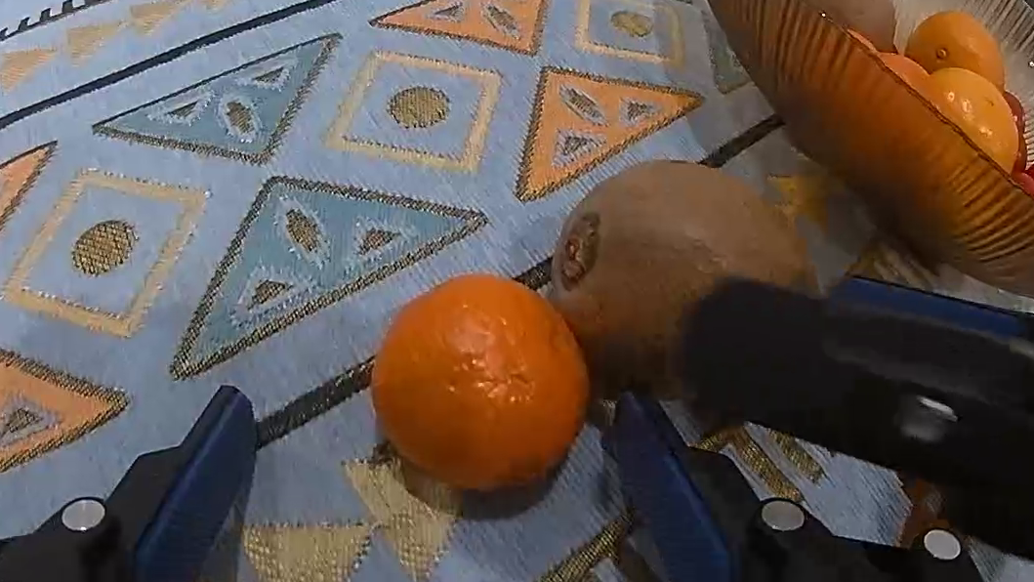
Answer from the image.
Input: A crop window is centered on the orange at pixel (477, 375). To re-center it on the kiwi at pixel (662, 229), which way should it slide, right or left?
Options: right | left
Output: right
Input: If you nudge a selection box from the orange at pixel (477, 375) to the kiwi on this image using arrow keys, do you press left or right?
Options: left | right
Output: right
